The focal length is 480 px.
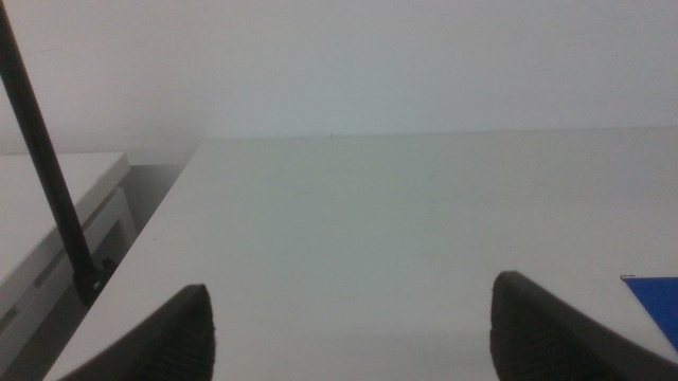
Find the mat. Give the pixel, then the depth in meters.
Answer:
[656,296], 0.339 meters

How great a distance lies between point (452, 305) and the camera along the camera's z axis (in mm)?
343

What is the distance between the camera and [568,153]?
0.556 m

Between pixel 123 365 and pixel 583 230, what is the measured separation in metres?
0.415

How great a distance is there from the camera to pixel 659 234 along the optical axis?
40.6 cm

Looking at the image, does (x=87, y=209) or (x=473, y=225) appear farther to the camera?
(x=87, y=209)

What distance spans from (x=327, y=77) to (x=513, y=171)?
0.257 meters

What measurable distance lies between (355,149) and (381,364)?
34.6 cm

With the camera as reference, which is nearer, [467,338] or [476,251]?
[467,338]

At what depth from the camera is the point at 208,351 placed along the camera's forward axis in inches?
4.46

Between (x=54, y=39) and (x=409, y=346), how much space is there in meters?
0.574

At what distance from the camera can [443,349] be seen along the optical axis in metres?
0.307

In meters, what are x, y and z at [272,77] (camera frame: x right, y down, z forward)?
(-0.092, -0.148, 0.616)

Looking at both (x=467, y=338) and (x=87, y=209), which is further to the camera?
(x=87, y=209)

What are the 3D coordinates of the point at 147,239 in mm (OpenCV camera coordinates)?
(-180, 43, 442)

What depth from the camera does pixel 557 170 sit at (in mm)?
519

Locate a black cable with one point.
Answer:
(48, 181)

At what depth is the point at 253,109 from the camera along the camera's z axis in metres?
0.636

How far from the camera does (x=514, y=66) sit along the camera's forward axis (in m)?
0.603
